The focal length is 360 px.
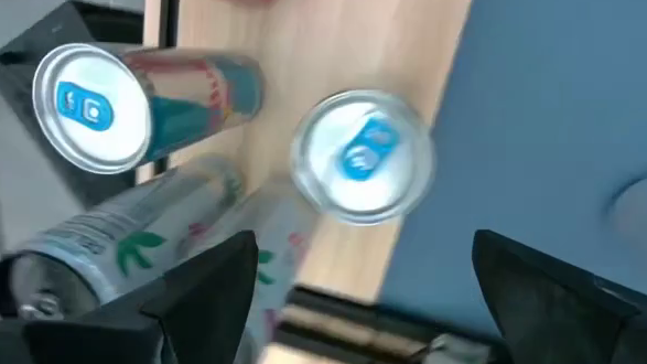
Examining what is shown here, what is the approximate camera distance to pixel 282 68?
0.254 metres

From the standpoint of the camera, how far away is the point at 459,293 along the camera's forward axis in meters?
0.314

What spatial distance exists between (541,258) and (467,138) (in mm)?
215

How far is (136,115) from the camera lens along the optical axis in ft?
0.448

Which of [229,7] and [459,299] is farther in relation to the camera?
[459,299]

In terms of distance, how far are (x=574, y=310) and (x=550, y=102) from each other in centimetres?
24.7

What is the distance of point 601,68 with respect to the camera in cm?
25.0

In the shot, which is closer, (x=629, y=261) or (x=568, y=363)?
(x=568, y=363)

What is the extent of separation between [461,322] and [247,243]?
0.948ft

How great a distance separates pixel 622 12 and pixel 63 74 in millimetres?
331

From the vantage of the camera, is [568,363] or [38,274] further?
[38,274]

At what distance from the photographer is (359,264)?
27.8cm

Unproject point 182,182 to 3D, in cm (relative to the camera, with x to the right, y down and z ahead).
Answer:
(-8.9, 0.0, 22.8)

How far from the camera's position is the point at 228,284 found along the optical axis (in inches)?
3.31

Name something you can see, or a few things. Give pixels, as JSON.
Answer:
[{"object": "blue-topped can", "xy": [362, 154]}]

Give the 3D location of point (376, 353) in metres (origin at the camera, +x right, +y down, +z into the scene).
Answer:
(0.049, 0.158, 0.325)

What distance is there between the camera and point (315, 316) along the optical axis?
322 millimetres

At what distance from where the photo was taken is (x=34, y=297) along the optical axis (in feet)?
0.487
